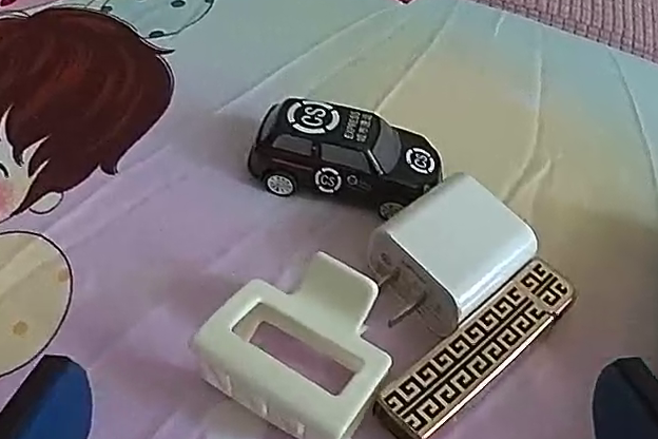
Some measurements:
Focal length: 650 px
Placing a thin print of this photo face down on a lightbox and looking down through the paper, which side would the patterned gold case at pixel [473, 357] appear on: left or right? Left.
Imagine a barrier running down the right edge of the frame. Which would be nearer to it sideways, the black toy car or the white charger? The white charger.
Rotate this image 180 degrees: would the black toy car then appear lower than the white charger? Yes.
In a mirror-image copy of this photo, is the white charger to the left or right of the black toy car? Left.
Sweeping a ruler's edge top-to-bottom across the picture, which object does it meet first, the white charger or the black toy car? The black toy car.
